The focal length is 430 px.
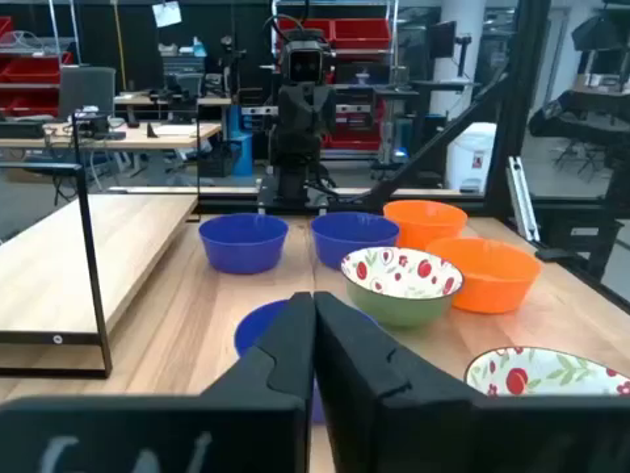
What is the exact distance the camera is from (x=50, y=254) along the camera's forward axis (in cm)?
46.2

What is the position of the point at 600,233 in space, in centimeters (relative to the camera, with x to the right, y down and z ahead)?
(50.4, -0.5, 79.7)

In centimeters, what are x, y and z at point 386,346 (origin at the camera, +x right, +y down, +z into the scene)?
(1.2, 1.9, 7.5)

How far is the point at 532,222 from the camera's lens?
70.1 centimetres

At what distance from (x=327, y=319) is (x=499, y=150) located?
2.459 feet

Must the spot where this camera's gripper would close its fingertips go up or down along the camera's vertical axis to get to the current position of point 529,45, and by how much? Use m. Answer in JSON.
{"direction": "up", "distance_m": 0.316}

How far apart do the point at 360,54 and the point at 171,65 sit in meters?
1.664

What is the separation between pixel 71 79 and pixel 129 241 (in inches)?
109.71

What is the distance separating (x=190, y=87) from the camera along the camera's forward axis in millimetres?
3047

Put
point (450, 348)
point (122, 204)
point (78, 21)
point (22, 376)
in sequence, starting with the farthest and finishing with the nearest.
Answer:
point (78, 21)
point (122, 204)
point (450, 348)
point (22, 376)

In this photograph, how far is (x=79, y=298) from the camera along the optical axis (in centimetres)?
37.7

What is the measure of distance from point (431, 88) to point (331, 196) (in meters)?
3.195

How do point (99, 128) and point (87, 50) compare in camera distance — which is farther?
point (87, 50)

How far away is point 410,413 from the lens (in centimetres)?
5.2

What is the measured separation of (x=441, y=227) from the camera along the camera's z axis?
2.007 ft

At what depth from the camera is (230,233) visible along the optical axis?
1.993 feet

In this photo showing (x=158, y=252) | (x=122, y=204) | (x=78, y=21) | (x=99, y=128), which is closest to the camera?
(x=158, y=252)

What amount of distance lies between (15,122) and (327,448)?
8.023 ft

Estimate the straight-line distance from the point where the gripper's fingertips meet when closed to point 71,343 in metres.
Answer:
0.304

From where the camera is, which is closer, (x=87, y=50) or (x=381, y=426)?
(x=381, y=426)

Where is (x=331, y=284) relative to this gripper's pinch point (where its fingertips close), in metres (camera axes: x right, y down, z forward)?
(0.019, 0.038, 0.416)

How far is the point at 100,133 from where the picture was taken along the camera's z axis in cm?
204.8

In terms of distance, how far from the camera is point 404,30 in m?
3.821

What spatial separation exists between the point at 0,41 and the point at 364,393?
4516mm

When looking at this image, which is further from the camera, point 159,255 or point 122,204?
point 122,204

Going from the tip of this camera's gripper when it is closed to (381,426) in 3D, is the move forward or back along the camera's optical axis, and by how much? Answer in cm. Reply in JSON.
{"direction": "back", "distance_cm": 5.1}

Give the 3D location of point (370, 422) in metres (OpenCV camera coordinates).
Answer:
(0.008, 0.027, 0.063)
